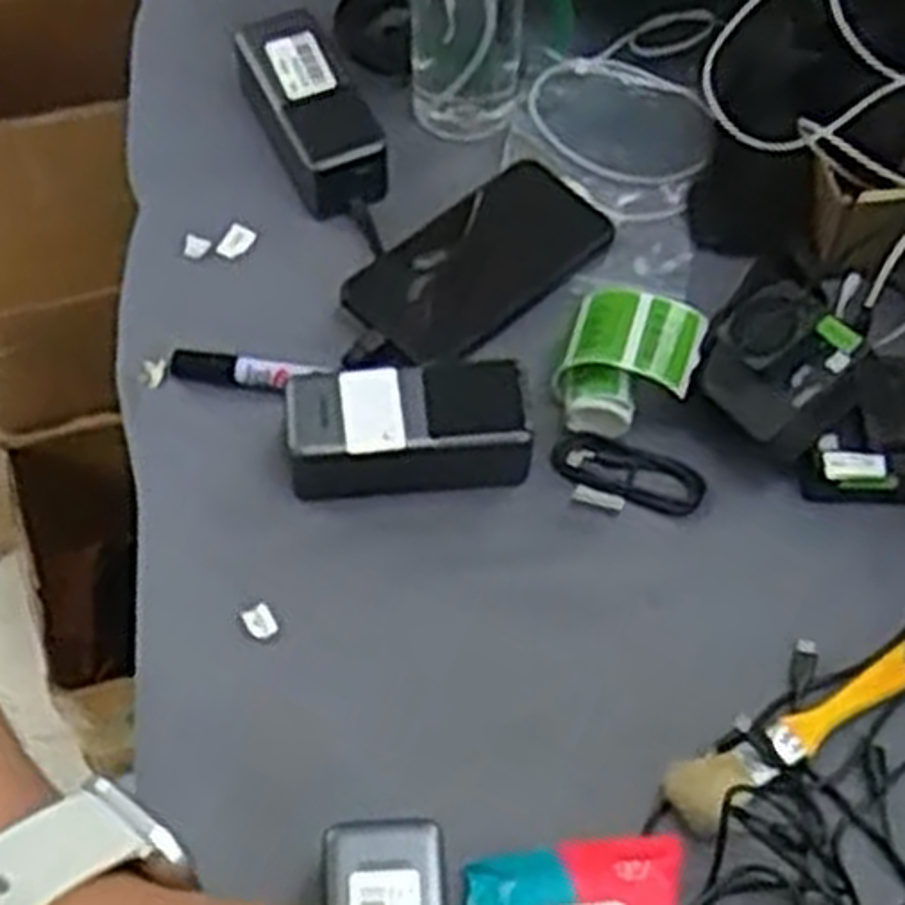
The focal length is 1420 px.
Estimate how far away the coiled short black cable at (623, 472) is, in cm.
77.4
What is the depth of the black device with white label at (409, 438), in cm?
76.0
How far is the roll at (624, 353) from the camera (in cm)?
78.1
